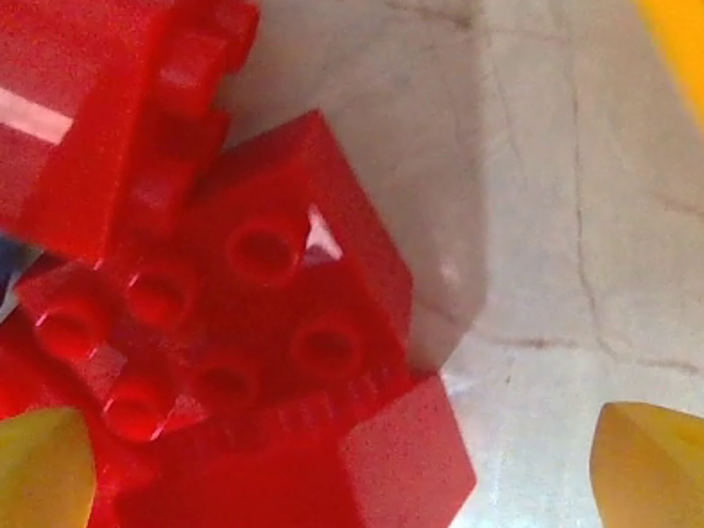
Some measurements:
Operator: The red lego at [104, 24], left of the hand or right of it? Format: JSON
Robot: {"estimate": "left"}
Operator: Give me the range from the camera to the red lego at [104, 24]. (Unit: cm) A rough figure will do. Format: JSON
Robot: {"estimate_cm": 7}
